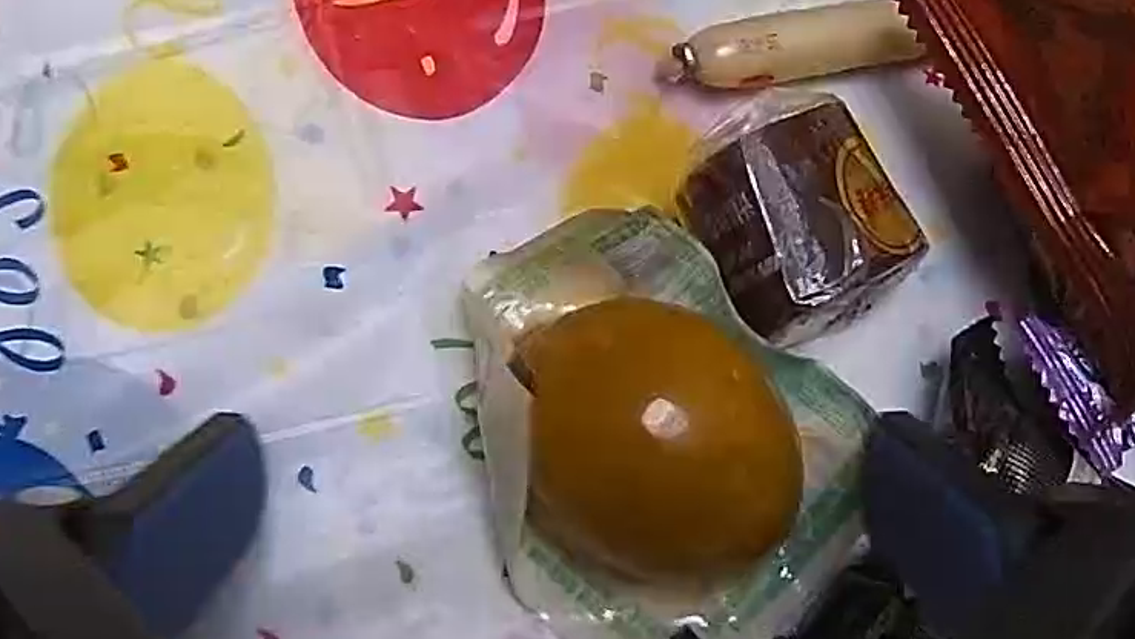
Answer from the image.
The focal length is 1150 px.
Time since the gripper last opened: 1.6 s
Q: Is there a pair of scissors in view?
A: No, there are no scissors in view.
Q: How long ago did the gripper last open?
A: 1.6 s
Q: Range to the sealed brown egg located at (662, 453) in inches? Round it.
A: around 6 in
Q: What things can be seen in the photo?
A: A brown egg-shaped item in clear and green packaging, a dark brown wrapped block, a pale sausage-like stick, a red wrapper, a purple-edged wrapper, dark gripper jaws and a sheet printed with balloons and confetti.
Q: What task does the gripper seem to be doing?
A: It seems to be reaching to pick up a packaged food item from a patterned surface.
